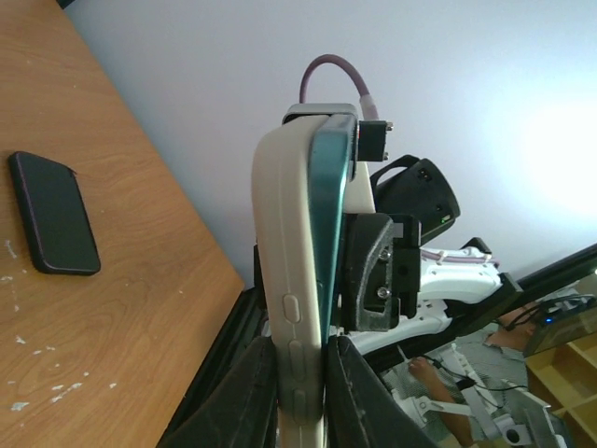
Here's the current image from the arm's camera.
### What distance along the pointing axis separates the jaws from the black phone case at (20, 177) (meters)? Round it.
approximately 0.29 meters

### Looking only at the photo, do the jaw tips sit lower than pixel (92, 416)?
no

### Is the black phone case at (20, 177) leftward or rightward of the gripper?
left

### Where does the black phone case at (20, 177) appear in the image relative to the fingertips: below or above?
above

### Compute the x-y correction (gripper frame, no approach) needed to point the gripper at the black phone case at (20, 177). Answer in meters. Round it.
0.30 meters to the left, then 0.04 meters down

